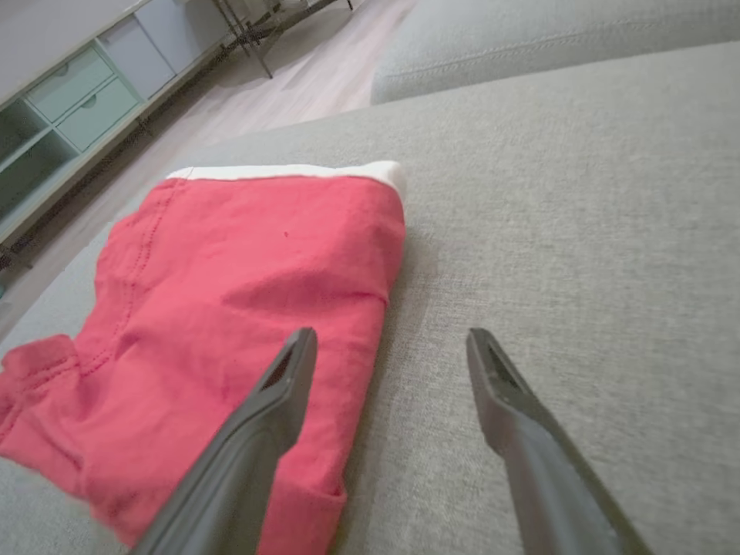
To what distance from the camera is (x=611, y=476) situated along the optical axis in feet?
0.32

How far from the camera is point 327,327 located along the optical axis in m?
0.14

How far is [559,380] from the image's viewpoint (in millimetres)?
121

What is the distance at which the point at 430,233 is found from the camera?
19.2cm

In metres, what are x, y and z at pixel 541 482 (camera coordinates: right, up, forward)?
(0.029, -0.034, 0.060)

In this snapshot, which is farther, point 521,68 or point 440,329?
point 521,68

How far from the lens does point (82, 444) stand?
0.413ft

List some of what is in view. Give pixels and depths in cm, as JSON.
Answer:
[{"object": "garment", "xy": [216, 307], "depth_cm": 14.8}]

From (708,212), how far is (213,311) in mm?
191

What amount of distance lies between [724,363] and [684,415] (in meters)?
0.02

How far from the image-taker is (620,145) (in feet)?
0.59

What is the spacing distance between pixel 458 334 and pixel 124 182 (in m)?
2.10

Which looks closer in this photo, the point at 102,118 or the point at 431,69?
the point at 431,69

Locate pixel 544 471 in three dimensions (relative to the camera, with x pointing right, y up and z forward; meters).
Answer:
(0.030, -0.033, 0.061)

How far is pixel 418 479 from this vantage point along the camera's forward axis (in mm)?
121

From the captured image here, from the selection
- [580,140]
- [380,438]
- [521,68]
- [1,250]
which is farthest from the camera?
[1,250]

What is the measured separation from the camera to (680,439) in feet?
0.32

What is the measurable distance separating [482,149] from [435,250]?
8.1cm
